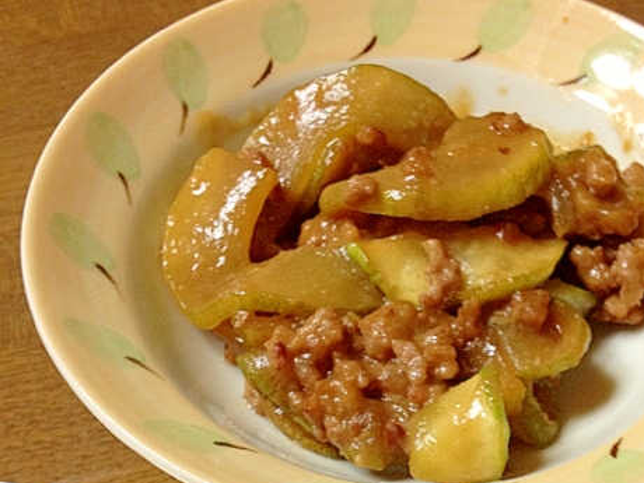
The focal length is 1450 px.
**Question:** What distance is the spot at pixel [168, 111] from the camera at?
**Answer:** roughly 314 millimetres

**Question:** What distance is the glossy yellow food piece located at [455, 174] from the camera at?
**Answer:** roughly 295 millimetres

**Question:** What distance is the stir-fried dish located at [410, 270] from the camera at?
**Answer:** roughly 292 millimetres

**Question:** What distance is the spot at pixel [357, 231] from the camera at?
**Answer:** roughly 296 millimetres

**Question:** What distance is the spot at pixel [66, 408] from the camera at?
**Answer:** roughly 293 millimetres

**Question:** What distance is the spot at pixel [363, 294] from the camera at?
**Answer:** roughly 293 millimetres

